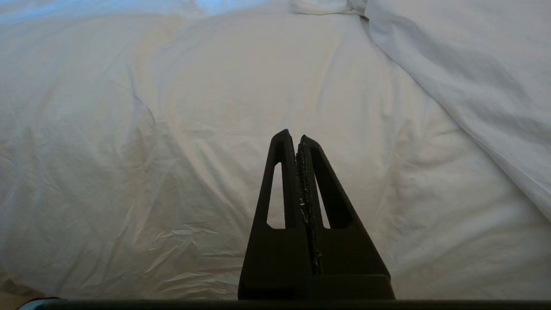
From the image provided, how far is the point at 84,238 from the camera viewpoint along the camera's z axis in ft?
1.243

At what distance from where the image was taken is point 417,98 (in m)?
0.320

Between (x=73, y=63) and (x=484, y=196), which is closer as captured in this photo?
(x=484, y=196)

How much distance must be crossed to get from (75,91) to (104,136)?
0.079m

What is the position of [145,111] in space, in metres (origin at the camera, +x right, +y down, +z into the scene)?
(-0.160, -0.051, 0.342)

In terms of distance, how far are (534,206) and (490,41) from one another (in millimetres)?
184

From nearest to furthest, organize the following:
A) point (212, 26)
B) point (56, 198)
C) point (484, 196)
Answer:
point (484, 196)
point (56, 198)
point (212, 26)

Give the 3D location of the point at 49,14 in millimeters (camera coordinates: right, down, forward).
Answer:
(-402, -247, 491)

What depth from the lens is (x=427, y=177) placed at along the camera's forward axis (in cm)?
30.4

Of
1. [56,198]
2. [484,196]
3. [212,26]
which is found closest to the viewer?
[484,196]

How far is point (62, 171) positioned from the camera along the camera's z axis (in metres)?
0.352

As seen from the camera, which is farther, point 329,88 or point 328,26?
point 328,26

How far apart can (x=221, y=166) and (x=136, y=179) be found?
0.117m

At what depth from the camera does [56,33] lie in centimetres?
42.7

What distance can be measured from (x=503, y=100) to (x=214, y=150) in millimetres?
314

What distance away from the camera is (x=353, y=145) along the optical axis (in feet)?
1.025

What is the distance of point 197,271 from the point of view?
0.415m

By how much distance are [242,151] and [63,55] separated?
11.92 inches

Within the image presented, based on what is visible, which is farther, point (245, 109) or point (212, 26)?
point (212, 26)

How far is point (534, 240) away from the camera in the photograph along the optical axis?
0.964 ft

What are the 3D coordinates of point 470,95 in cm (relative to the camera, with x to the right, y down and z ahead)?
(21.1, -6.2, 29.5)

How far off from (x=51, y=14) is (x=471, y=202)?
708 mm

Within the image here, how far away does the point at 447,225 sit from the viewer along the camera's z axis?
305 millimetres
